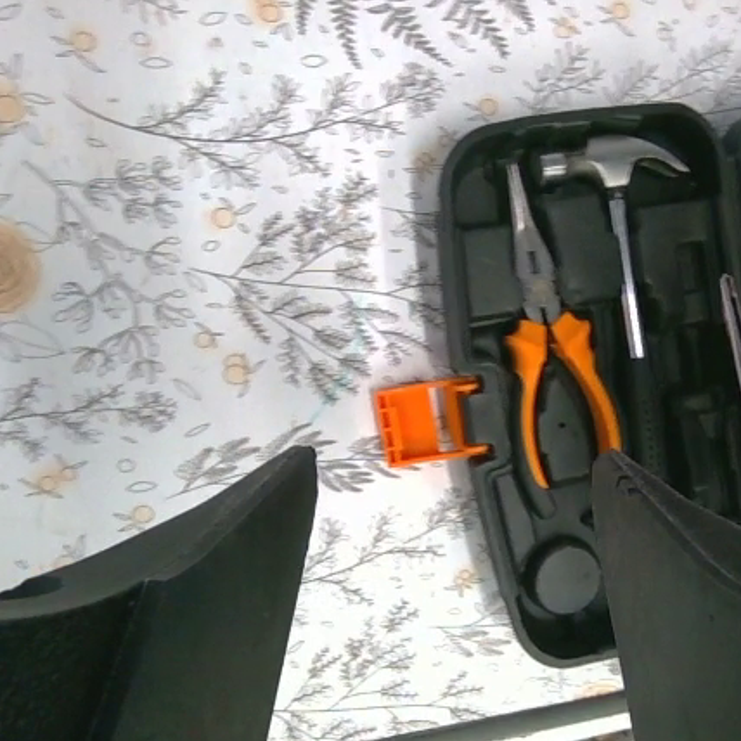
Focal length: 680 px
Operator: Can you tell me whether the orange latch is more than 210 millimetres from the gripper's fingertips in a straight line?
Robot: no
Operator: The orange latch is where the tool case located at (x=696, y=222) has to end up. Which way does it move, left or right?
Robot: left
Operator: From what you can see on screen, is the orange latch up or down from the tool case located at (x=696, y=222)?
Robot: down
